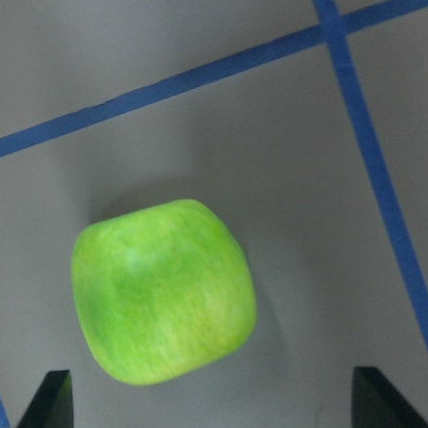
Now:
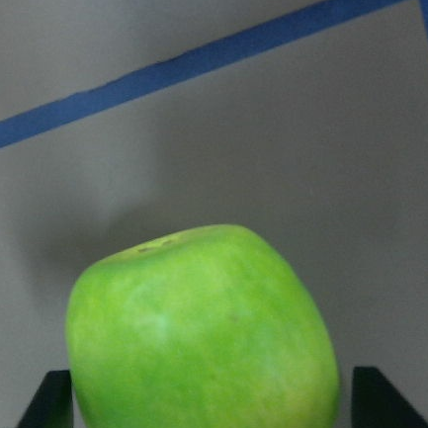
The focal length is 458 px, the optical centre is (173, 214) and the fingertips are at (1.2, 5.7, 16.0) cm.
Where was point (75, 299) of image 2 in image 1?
[77, 242]
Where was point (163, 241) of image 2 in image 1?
[140, 209]
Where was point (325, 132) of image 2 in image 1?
[264, 138]
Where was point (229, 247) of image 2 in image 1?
[178, 208]
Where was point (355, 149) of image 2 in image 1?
[286, 150]
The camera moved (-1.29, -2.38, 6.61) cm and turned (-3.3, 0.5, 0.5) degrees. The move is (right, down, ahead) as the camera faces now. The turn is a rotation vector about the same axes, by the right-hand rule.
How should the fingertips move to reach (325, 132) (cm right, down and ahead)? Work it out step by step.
Same point in image 1: (264, 138)
Lens distortion: small
Without the rotation = (264, 138) rotated by (3.3, -0.5, -0.5) degrees = (260, 110)
Parallax in x = 260 − 325 = -65 px
Pixels from centre = 260 − 173 = 87 px
Depth = (focal length × move right − pixels from centre × move ahead) ÷ parallax = (458 × (-1.29) − 87 × 6.61) ÷ (-65) = (-590.82 − 575.07) ÷ (-65) = -1165.89 ÷ (-65) = 17.9 cm
Right of the camera = (x − centre x) × depth ÷ focal length = (325 − 173) × 17.9 ÷ 458 = 5.9 cm
Down from the camera = (y − centre y) × depth ÷ focal length = (132 − 214) × 17.9 ÷ 458 = -3.2 cm
Offset = (right, down, depth) − fingertips = (5.9, -3.2, 17.9) − (1.2, 5.7, 16.0) = (4.7, -8.9, 1.9) cm
Between the fingers? no
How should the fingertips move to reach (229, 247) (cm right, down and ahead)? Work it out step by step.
Same point in image 1: (178, 208)
Lens distortion: small
Without the rotation = (178, 208) rotated by (3.3, -0.5, -0.5) degrees = (174, 182)
Parallax in y = 182 − 247 = -65 px
Pixels from centre = 182 − 214 = -32 px
Depth = (focal length × move down − pixels from centre × move ahead) ÷ parallax = (458 × (-2.38) − (-32) × 6.61) ÷ (-65) = (-1090.04 − (-211.52)) ÷ (-65) = -878.52 ÷ (-65) = 13.5 cm
Right of the camera = (x − centre x) × depth ÷ focal length = (229 − 173) × 13.5 ÷ 458 = 1.7 cm
Down from the camera = (y − centre y) × depth ÷ focal length = (247 − 214) × 13.5 ÷ 458 = 1.0 cm
Offset = (right, down, depth) − fingertips = (1.7, 1.0, 13.5) − (1.2, 5.7, 16.0) = (0.5, -4.7, -2.5) cm
Between the fingers? no
